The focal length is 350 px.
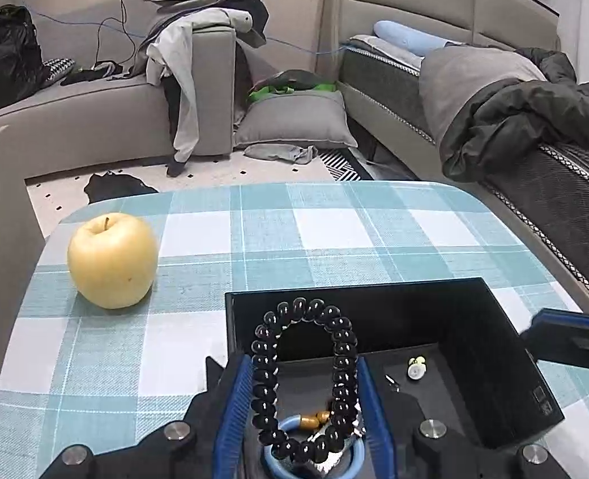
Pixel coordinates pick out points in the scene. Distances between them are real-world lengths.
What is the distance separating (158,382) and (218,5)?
1295mm

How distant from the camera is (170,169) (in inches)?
47.18

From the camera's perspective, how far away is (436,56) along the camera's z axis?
0.880m

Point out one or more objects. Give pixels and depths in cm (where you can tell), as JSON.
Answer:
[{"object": "small white earring", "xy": [416, 368], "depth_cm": 22.6}, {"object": "open black box", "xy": [518, 347]}, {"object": "yellow apple", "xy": [113, 261], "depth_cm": 22.4}, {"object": "light blue bangle", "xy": [357, 460]}, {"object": "checked tablecloth", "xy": [359, 232], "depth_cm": 37.8}, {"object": "black bead bracelet", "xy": [303, 335]}]

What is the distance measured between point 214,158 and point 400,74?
776mm

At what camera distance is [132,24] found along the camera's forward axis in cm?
127.5

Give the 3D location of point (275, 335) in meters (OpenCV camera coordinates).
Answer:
(-0.007, 0.036, 0.128)

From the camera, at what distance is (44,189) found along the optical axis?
1.115 meters

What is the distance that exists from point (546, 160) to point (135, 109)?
1.216 metres

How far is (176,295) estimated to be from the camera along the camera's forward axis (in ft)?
0.924

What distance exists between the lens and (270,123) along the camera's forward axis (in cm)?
135.4

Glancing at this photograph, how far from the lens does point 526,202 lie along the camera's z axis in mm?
667

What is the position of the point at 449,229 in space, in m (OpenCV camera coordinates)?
(0.192, -0.016, 0.405)

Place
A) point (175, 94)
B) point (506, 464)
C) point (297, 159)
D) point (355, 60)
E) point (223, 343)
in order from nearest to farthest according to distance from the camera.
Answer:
point (506, 464) < point (223, 343) < point (175, 94) < point (297, 159) < point (355, 60)

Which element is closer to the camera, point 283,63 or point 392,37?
point 392,37

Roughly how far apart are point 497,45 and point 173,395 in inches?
97.00

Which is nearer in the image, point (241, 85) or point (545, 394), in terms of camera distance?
point (545, 394)

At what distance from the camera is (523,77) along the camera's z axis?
71.4 centimetres
